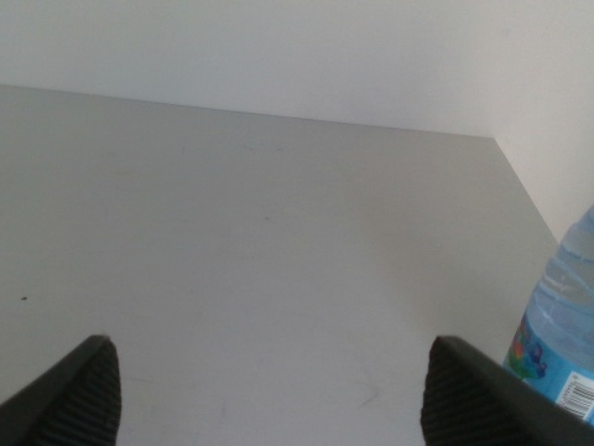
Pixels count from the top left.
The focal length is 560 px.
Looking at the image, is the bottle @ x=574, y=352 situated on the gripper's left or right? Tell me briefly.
Right for the bottle @ x=574, y=352.

